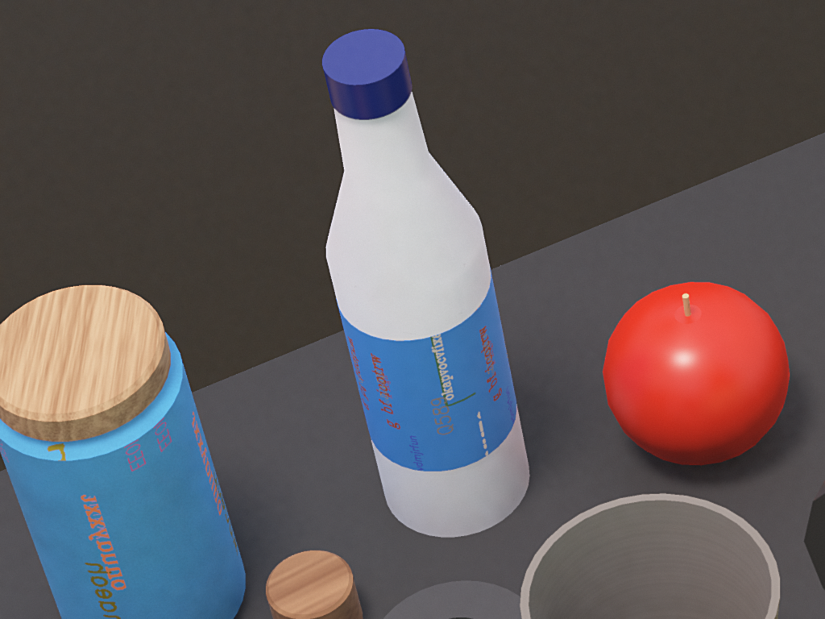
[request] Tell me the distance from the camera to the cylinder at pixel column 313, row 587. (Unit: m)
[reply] About 1.25 meters from the camera.
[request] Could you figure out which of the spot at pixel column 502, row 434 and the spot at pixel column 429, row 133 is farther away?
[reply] Farther: the spot at pixel column 429, row 133
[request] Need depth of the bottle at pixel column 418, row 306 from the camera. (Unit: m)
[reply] That's 1.20 meters.
